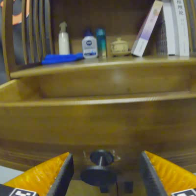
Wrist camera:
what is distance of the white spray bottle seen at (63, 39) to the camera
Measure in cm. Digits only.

61

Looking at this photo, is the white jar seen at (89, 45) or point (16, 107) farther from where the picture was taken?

white jar seen at (89, 45)

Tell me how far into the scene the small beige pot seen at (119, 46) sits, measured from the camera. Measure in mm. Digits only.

568

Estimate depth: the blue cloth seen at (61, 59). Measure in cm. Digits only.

54

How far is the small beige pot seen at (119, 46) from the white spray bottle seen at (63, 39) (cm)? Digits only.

24

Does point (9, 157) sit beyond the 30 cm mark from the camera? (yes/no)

No

